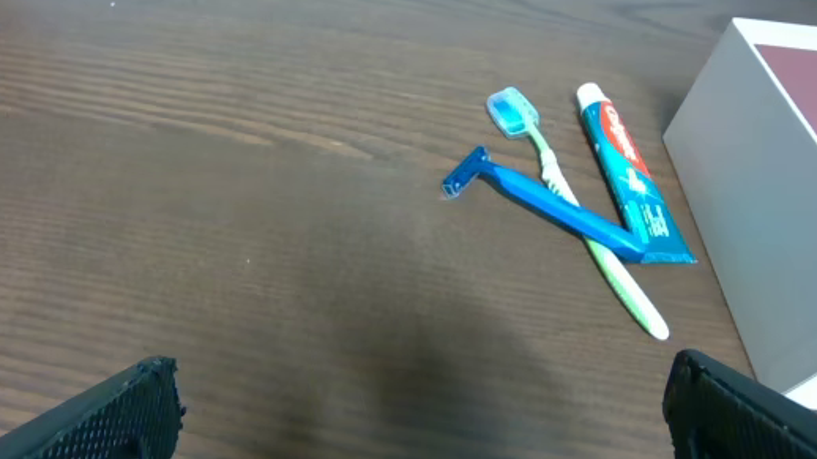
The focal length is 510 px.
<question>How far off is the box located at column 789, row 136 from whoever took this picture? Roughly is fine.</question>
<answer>24 cm</answer>
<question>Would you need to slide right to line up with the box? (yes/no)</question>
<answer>yes</answer>
